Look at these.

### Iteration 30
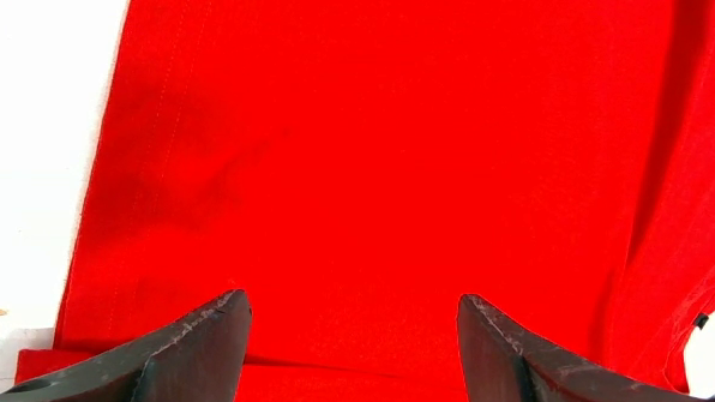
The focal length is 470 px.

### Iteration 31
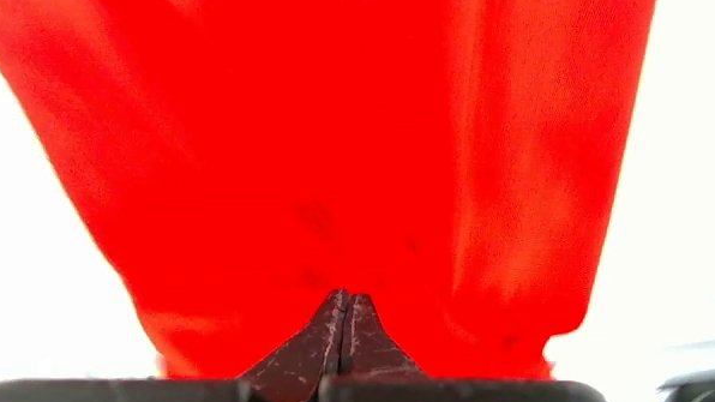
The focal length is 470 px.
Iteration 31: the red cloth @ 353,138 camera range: 0.157 m.
